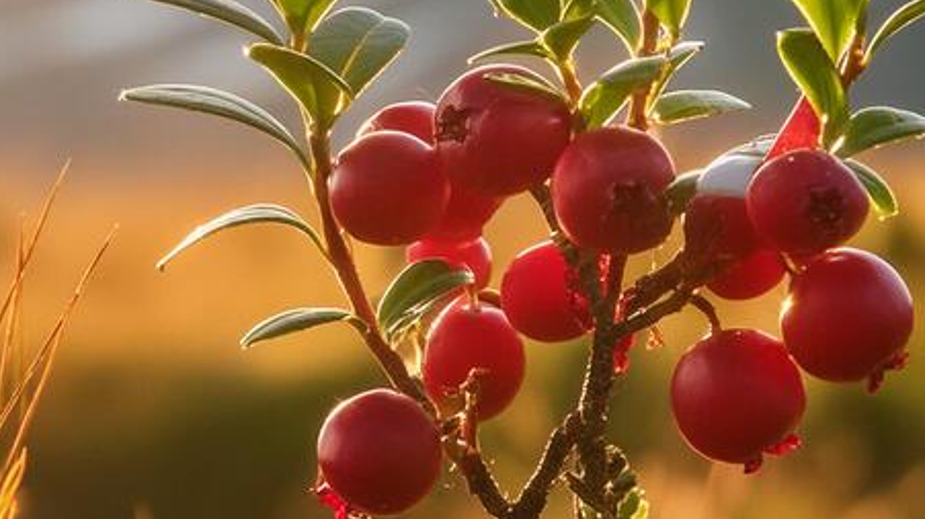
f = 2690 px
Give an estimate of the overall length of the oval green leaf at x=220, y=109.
13 mm.
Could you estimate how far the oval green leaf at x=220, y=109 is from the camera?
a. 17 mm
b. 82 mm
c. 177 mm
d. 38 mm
c.
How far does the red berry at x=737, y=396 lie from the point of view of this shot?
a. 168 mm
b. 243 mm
a.
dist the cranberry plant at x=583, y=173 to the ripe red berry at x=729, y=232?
11 mm.
